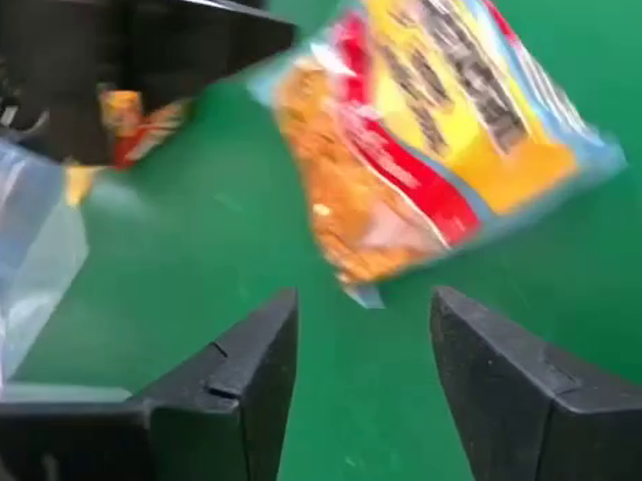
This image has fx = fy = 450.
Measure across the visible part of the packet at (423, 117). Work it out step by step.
Actual span ≈ 10.7 cm
Endpoints: (303, 186), (531, 56)
Apparent span = √((531 − 303)² + (186 − 56)²) = 262 px
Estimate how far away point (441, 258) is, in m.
0.190
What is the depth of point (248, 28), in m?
0.179
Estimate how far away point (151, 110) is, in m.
0.178
